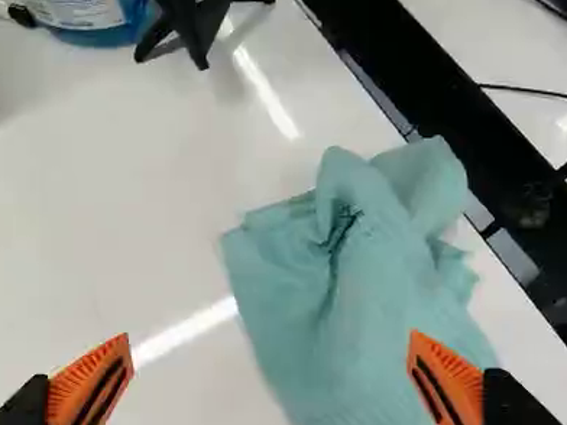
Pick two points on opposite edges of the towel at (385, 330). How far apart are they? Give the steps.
Actual size ≈ 15.5 cm
Edge pixels: (255, 352), (469, 316)
Size in pixels = sqrt((469 - 255)^2 + (352 - 316)^2) = 217 px
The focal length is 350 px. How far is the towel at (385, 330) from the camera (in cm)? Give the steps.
Depth = focal length * actual size / size in pixels = 350 * 15.5 / 217 = 25.0 cm
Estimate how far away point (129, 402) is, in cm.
26.6
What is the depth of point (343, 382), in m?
0.238
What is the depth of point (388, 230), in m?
0.220
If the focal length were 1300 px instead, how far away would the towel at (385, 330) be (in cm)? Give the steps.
Depth = focal length * actual size / size in pixels = 1300 * 15.5 / 217 = 92.9 cm
